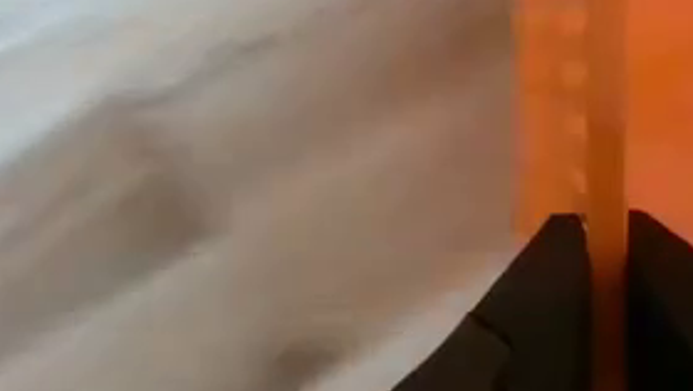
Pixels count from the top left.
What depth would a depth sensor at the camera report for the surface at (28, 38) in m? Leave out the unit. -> 0.194
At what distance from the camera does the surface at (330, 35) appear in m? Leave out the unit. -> 0.200
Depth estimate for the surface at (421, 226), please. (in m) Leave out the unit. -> 0.212
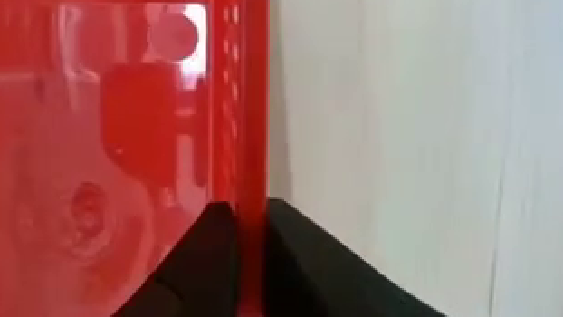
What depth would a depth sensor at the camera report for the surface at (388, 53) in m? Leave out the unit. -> 0.217
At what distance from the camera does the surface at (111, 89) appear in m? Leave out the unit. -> 0.172
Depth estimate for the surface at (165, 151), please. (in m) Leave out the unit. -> 0.177
